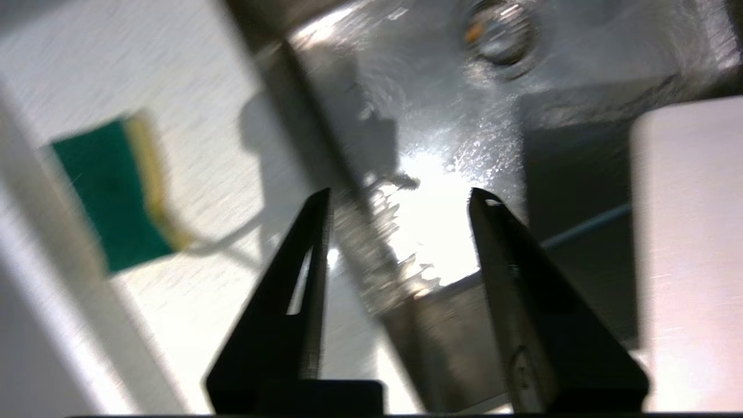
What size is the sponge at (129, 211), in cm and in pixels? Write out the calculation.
Physical size ≈ 9.3 cm
Opposite edges: (97, 127), (148, 261)
Size in pixels = √((148 − 97)² + (261 − 127)²) = 143 px
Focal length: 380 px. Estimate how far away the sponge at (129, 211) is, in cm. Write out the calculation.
Depth = focal length × physical size / size in pixels = 380 × 9.3 / 143 = 24.7 cm
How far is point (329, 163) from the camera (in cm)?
47.8
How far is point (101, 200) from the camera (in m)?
0.24
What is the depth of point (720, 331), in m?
0.27
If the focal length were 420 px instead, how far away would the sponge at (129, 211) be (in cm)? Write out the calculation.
Depth = focal length × physical size / size in pixels = 420 × 9.3 / 143 = 27.3 cm
